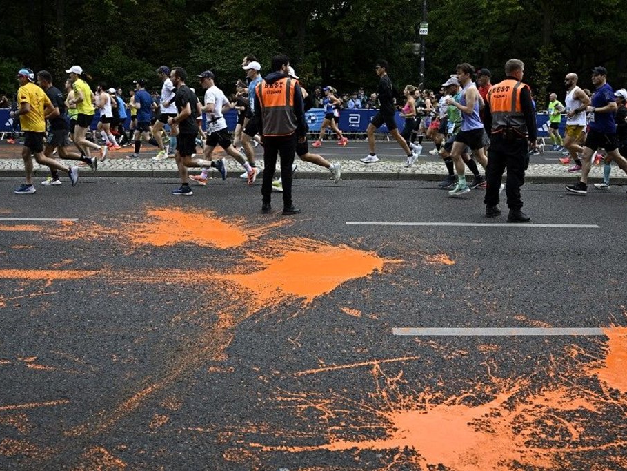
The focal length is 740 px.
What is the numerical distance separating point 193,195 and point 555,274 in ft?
20.6

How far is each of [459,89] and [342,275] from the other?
7.27 m

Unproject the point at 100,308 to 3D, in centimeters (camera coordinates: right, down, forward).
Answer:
(-159, 54, 553)

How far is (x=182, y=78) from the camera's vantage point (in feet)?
39.1

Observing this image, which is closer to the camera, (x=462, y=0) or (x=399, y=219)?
(x=399, y=219)

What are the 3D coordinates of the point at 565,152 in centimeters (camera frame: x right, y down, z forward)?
(711, -235, 2089)

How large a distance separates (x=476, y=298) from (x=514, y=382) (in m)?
1.69

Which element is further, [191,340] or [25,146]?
[25,146]

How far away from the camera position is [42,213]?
9680 millimetres

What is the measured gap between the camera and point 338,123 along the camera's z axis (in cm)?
2703

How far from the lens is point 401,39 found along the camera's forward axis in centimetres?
4096

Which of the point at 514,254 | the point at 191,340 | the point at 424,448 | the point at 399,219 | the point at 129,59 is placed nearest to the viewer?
the point at 424,448

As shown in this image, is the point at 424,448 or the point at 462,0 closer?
the point at 424,448

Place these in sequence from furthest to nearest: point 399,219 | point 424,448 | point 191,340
1. point 399,219
2. point 191,340
3. point 424,448

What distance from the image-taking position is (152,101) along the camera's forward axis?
751 inches

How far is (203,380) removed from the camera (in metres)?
4.19

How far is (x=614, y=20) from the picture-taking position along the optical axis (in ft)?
122

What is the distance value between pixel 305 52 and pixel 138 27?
8.97 m

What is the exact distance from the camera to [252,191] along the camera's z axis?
11752 millimetres

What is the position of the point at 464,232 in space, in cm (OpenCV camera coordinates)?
(173, -4, 847)

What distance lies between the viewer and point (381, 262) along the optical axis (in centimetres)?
698

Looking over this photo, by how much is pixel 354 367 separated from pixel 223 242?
12.2 feet

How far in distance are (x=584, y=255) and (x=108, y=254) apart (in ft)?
15.5
